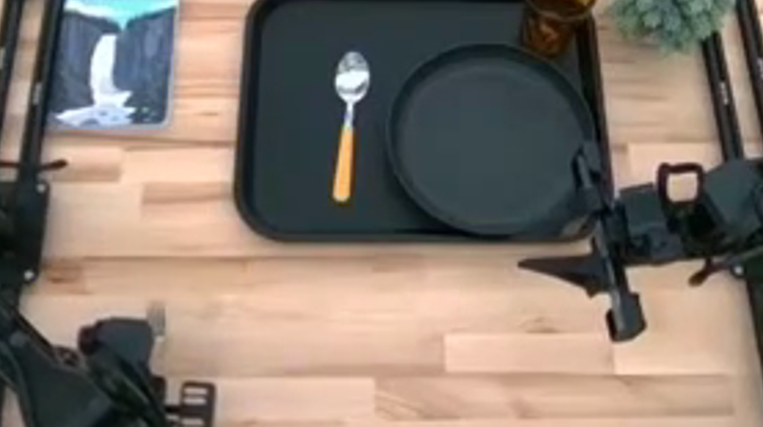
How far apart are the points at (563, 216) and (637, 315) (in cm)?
11.0
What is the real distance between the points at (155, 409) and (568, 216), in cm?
44.7
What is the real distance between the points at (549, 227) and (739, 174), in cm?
17.4
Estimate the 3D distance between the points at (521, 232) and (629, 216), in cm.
10.7
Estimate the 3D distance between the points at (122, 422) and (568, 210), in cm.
43.6
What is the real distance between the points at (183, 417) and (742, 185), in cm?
56.6
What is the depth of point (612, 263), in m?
0.80
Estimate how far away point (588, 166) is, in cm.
82.1
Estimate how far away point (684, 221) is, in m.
0.80
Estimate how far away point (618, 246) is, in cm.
82.7
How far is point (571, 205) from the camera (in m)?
0.82
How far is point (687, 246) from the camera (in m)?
0.80
